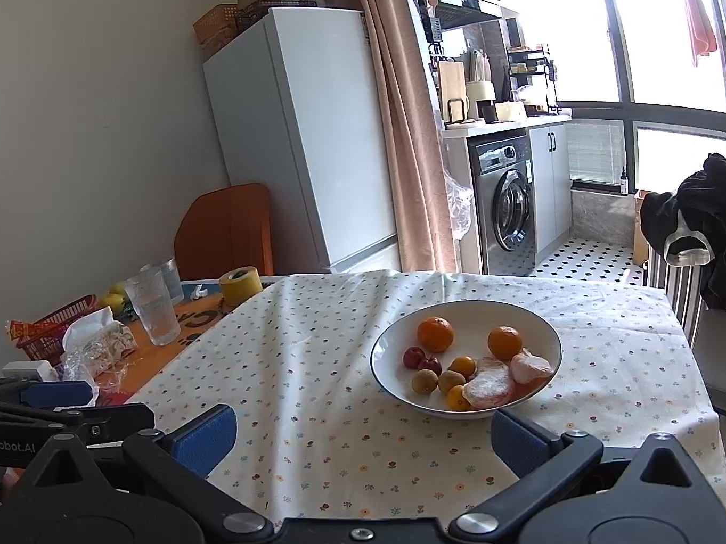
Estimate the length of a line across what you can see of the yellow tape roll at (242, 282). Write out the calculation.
Real size ≈ 7.9 cm
Opposite edges: (222, 293), (260, 279)
Size in the image = √((260 - 222)² + (293 - 279)²) = 40 px
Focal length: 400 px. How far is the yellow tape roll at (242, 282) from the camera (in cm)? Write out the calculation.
Distance = focal length × real size / size in the image = 400 × 7.9 / 40 = 79.0 cm
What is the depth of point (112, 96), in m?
1.102
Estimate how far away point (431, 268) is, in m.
1.510
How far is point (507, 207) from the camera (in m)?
1.932
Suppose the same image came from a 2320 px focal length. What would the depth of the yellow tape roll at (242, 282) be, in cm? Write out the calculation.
Distance = focal length × real size / size in the image = 2320 × 7.9 / 40 = 458.2 cm
